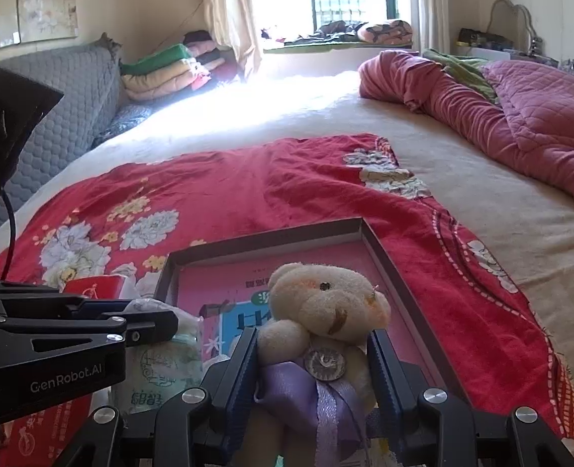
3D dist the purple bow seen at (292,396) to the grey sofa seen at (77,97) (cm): 165.0
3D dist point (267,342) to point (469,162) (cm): 58.1
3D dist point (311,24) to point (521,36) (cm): 233.8
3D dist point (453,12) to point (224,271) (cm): 337.1
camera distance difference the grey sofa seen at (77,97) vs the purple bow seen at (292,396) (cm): 106.4
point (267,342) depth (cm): 11.0
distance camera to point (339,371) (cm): 10.2
